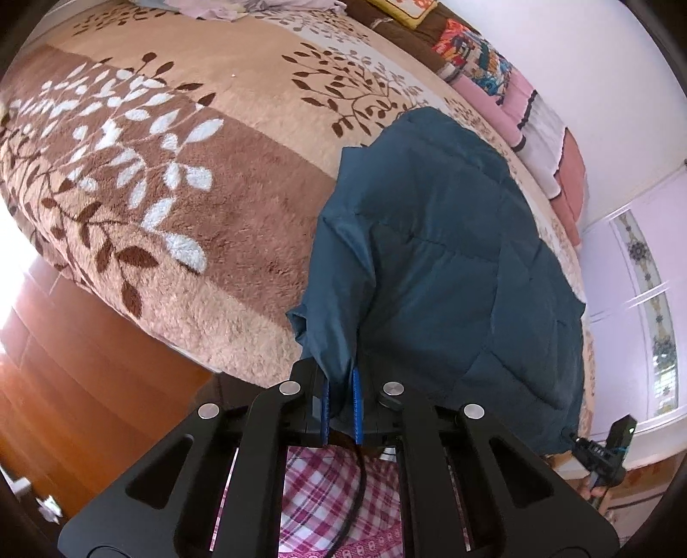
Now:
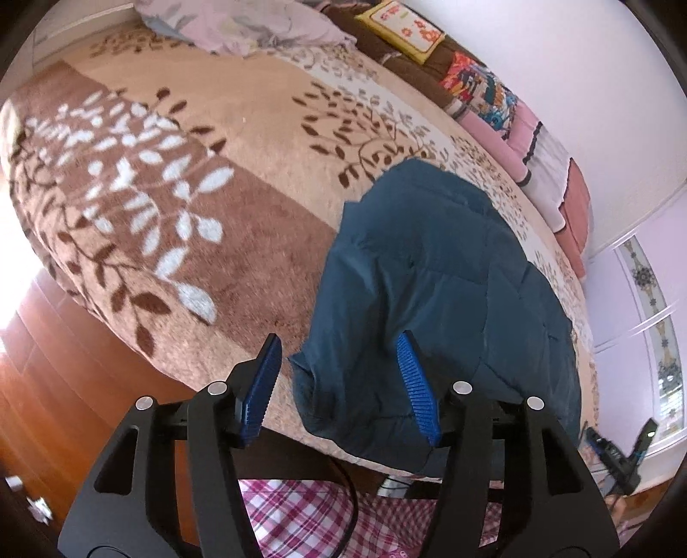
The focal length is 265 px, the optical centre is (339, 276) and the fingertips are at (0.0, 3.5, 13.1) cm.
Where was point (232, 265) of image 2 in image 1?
[222, 212]
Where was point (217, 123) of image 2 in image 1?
[205, 79]
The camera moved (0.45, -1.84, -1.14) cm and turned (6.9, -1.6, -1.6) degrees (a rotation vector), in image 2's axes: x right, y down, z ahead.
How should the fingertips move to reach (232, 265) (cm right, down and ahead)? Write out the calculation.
In image 1: (222, 212)
Lens distortion: too large to triangulate
Depth ≈ 18.9 cm
Right of the camera ≈ -8.1 cm
Down from the camera ≈ -0.8 cm
From the fingertips = (right, down, depth) - fingertips = (-8.1, -0.8, 18.9) - (0.0, 3.5, 13.1) = (-8.1, -4.3, 5.8) cm
Is that point where the fingertips would close? no
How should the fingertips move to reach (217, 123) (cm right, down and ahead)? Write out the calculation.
In image 1: (205, 79)
Lens distortion: too large to triangulate
Depth ≈ 23.2 cm
Right of the camera ≈ -13.4 cm
Down from the camera ≈ -16.8 cm
From the fingertips = (right, down, depth) - fingertips = (-13.4, -16.8, 23.2) - (0.0, 3.5, 13.1) = (-13.4, -20.3, 10.1) cm
Is that point where the fingertips would close? no
